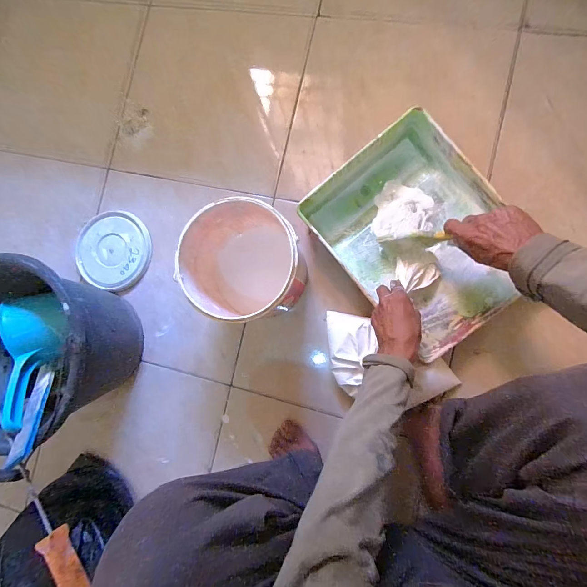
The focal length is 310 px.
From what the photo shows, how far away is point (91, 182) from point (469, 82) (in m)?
0.824

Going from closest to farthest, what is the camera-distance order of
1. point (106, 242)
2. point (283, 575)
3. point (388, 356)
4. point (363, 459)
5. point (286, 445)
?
point (283, 575) < point (363, 459) < point (388, 356) < point (286, 445) < point (106, 242)

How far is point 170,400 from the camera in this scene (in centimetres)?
64.9

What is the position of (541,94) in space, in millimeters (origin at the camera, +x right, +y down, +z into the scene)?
(465, -374, 573)

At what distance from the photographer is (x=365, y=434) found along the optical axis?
0.342 metres

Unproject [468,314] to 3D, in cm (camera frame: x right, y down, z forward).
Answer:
(30.1, 3.6, 52.7)

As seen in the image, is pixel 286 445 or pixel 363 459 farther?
pixel 286 445

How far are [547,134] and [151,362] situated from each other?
0.894 m

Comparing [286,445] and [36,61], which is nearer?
[286,445]

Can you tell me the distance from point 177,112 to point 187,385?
1.988ft

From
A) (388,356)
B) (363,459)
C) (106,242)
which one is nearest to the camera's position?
(363,459)

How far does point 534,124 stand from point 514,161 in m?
0.080

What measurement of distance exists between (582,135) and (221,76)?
723mm

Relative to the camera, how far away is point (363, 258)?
57.6 cm

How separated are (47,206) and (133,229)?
10.52 inches

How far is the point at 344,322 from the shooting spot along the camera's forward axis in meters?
0.581

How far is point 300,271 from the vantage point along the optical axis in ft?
1.975

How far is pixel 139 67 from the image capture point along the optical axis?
0.696 metres

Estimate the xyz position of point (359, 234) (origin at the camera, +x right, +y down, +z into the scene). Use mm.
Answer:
(127, -113, 587)

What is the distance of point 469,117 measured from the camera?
0.587 m

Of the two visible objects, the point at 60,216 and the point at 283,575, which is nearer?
the point at 283,575

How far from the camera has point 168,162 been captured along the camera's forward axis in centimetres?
67.6

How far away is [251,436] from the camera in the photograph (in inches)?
24.00
